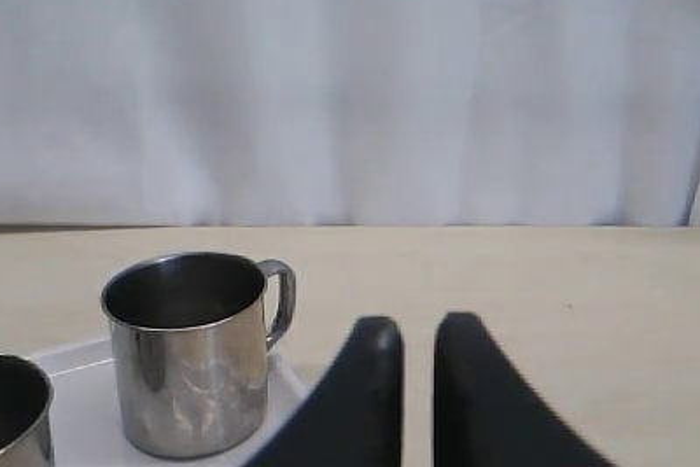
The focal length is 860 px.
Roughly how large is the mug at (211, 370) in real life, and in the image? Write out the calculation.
True size ≈ 10.6 cm
Endpoints: (192, 252), (224, 448)
Size in the image = sqrt((224 - 192)^2 + (448 - 252)^2) = 199 px
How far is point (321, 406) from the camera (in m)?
0.088
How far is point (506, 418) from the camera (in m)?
0.086
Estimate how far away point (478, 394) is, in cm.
9.1
